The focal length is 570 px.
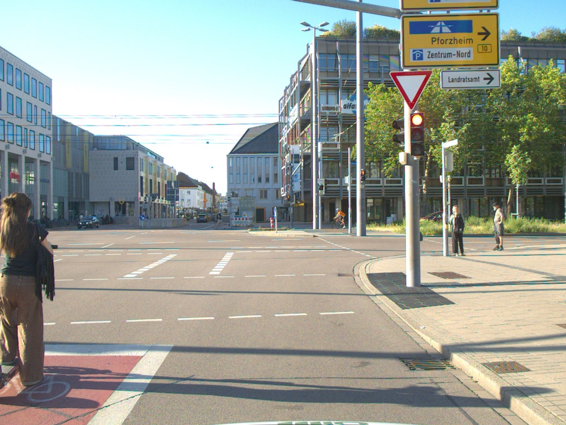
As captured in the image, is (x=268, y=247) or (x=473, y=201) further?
(x=473, y=201)

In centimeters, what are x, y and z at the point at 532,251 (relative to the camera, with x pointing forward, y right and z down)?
(1956, 862, 127)

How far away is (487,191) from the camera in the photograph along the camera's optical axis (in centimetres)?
6790

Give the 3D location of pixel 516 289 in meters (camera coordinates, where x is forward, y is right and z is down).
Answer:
(10.07, 4.14, 1.31)

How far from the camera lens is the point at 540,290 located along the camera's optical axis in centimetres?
988

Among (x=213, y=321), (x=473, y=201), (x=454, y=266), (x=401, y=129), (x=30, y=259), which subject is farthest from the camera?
(x=473, y=201)

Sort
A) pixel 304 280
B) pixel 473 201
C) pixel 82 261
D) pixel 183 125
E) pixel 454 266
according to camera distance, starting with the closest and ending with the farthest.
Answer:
pixel 304 280 < pixel 454 266 < pixel 82 261 < pixel 183 125 < pixel 473 201

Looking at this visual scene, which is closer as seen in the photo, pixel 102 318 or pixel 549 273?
pixel 102 318

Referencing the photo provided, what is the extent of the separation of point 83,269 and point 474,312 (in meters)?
10.0

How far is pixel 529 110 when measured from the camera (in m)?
60.1

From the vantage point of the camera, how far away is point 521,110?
60727 millimetres

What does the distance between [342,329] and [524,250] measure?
14.6 meters

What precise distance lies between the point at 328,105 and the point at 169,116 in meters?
34.5

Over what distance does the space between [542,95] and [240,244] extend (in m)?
45.5

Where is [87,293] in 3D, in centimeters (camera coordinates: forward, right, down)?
(1032, -351, 138)

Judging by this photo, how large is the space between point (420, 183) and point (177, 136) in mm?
40602

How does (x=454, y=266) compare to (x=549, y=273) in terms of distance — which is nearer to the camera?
(x=549, y=273)

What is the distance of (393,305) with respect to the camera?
9.11 m

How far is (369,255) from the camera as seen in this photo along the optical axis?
18938mm

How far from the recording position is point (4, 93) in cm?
7065

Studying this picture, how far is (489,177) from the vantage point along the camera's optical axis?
68962 mm

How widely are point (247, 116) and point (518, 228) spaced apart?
54.0 feet

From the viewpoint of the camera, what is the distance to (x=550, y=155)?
57595 mm
